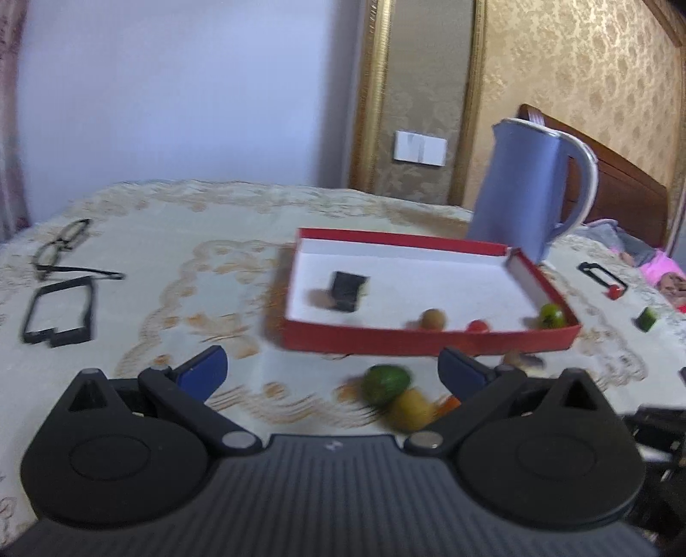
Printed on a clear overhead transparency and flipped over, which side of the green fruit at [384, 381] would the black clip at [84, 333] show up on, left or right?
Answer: Right.
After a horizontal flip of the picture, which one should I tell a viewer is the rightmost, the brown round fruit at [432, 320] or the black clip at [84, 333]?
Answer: The black clip.
